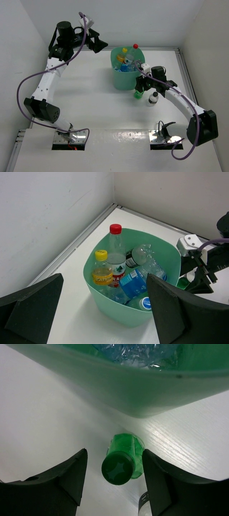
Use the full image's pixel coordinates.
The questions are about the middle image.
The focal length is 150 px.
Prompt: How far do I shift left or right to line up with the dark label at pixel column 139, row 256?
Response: For the dark label at pixel column 139, row 256: 9.2 cm right.

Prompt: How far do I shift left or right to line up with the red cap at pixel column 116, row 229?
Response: For the red cap at pixel column 116, row 229: 2.5 cm right.

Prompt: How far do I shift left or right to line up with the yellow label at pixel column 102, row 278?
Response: For the yellow label at pixel column 102, row 278: 1.2 cm left.

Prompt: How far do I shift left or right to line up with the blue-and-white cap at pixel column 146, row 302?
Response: For the blue-and-white cap at pixel column 146, row 302: 9.0 cm right.

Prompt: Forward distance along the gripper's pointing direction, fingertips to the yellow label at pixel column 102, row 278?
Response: That'd be 13.2 cm.

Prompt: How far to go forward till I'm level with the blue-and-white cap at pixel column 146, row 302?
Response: Around 5.8 cm to go.

